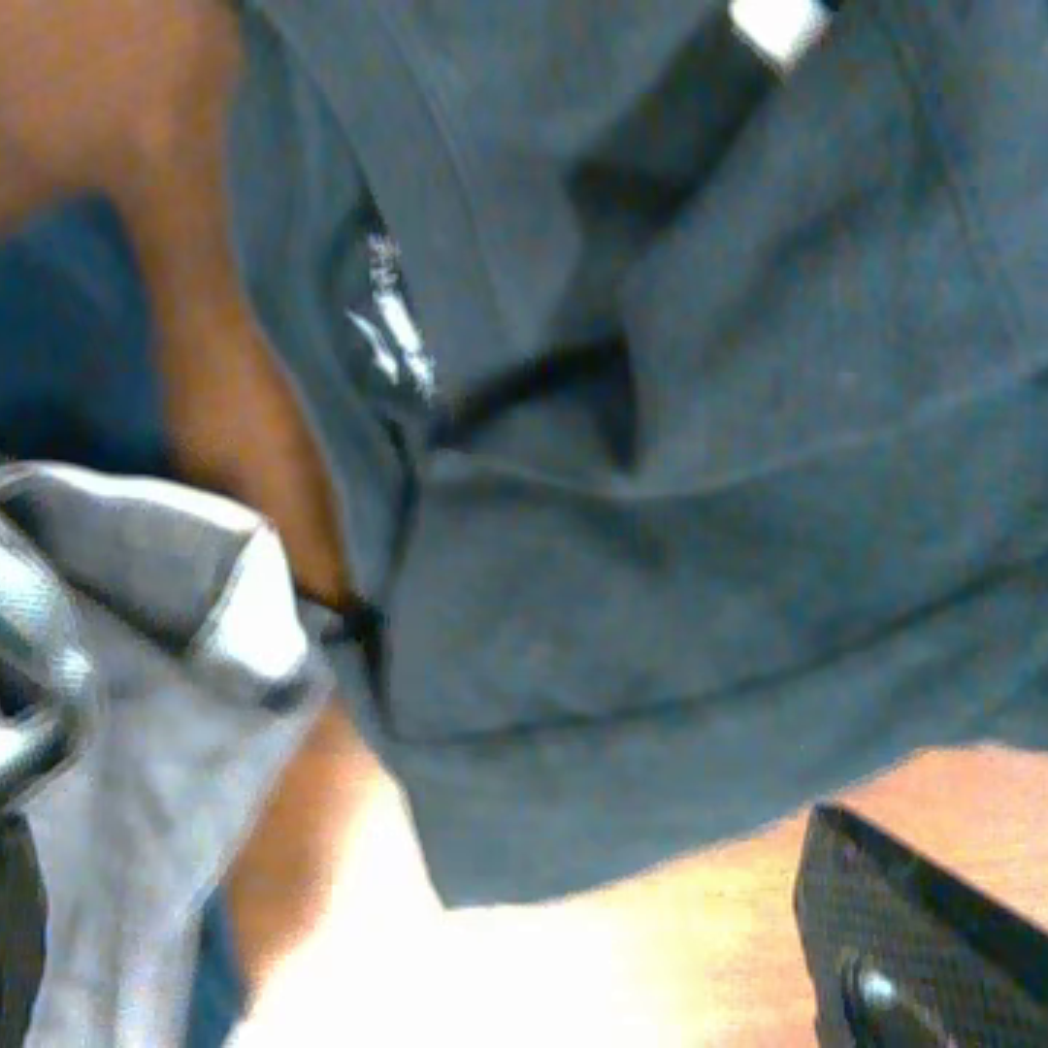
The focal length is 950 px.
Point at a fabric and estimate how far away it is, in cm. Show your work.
Pixel: (816, 365)
Edges: (793, 65), (793, 807)
Apparent size = 807 - 65 = 742 px
True size ≈ 15.3 cm
Depth = focal length * true size / apparent size = 950 * 15.3 / 742 = 19.6 cm
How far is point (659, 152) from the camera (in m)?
0.200
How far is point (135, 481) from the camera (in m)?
0.244
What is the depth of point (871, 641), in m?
0.202
